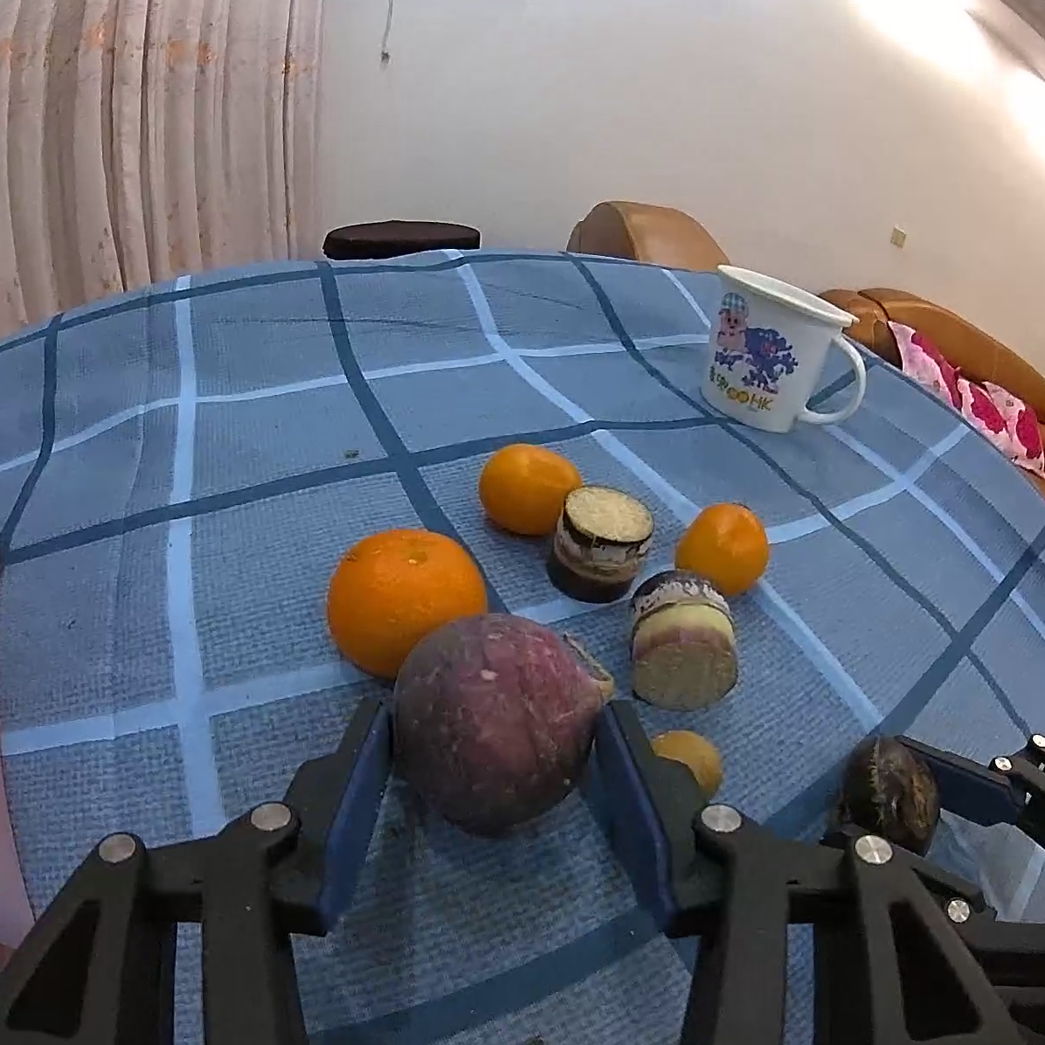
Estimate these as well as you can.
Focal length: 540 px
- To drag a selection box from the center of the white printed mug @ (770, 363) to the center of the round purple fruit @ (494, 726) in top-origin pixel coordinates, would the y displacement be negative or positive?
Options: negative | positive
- positive
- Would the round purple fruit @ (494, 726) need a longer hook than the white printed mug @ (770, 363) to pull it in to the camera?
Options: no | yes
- no
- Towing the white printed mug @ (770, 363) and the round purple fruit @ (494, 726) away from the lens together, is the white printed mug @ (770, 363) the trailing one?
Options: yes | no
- no
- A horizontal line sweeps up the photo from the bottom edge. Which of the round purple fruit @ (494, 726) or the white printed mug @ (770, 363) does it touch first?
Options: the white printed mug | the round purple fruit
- the round purple fruit
